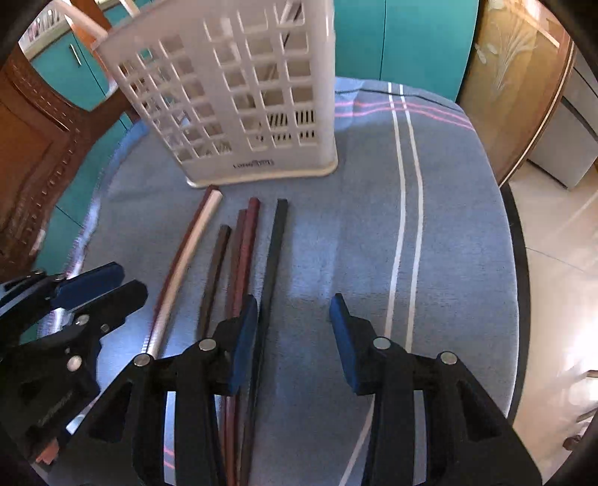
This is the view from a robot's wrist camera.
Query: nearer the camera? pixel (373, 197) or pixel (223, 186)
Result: Pixel (373, 197), it seems.
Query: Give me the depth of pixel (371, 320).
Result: It's 12.2cm away.
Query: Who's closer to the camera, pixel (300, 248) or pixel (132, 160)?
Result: That's pixel (300, 248).
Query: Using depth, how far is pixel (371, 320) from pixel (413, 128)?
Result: 16.6cm
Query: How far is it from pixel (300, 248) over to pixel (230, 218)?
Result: It comes to 5.9cm.
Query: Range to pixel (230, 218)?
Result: The depth is 16.7cm.
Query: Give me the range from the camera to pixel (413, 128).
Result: 16.9cm.
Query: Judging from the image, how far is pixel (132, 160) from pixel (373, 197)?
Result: 25.3cm
